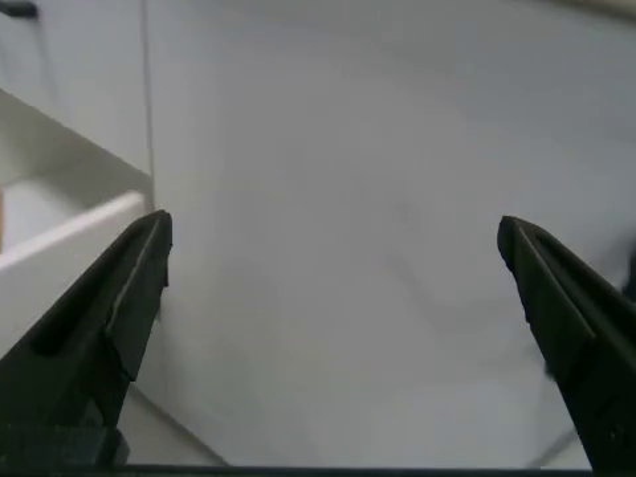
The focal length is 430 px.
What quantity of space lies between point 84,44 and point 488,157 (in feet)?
1.225

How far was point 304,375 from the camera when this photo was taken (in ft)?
1.428

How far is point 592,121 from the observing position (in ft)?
0.722

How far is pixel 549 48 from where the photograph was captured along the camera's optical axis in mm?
215

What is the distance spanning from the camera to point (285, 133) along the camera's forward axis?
325 mm

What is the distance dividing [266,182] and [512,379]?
233mm

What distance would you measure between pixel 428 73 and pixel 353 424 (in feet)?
1.065

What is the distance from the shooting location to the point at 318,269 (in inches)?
14.48

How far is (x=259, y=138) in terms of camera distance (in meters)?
0.341

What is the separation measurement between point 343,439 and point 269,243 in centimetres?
21.6

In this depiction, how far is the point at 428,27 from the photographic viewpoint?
238 mm

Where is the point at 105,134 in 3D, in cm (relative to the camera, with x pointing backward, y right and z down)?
(-44.2, -22.0, -10.8)

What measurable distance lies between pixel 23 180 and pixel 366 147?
0.582m

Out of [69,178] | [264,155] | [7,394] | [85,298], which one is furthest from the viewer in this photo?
[69,178]

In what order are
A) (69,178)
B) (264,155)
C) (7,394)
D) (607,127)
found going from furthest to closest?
(69,178), (264,155), (607,127), (7,394)

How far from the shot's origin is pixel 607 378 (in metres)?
0.081

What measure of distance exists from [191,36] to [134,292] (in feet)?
0.971

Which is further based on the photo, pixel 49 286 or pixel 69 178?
pixel 69 178

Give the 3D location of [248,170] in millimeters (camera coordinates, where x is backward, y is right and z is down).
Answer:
(-362, -58, -57)

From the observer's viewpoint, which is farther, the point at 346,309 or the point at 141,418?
the point at 141,418

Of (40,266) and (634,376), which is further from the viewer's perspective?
(40,266)

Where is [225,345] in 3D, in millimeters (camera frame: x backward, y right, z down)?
(-503, -107, 125)

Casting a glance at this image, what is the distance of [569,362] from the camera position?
9.2 centimetres
